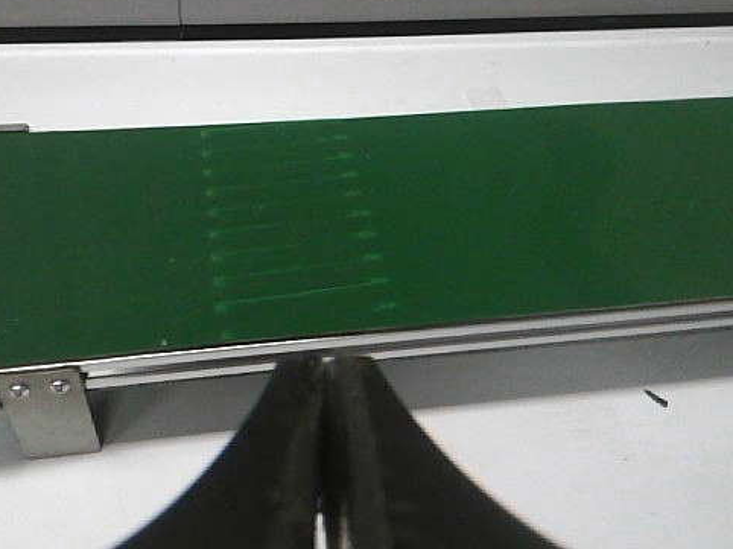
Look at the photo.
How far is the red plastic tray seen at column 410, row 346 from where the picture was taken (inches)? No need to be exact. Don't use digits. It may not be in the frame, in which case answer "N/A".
N/A
